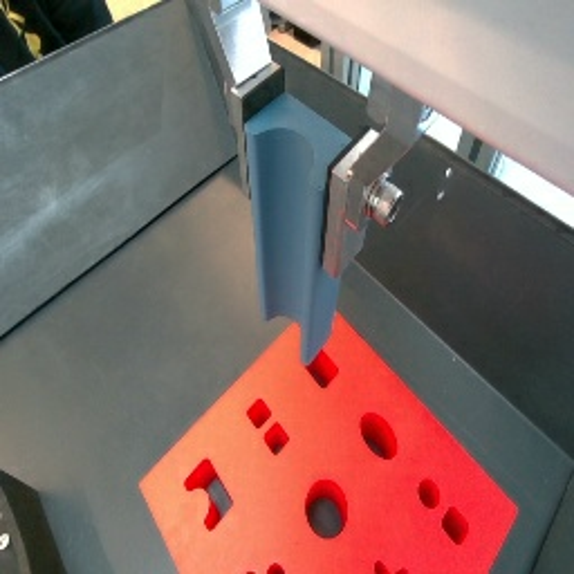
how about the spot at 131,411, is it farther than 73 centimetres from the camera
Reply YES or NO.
NO.
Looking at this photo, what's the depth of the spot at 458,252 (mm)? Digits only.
347
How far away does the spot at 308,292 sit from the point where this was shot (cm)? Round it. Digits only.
15
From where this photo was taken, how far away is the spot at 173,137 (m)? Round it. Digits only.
0.53
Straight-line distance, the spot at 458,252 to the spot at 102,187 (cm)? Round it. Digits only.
46
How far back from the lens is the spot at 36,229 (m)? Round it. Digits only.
0.46
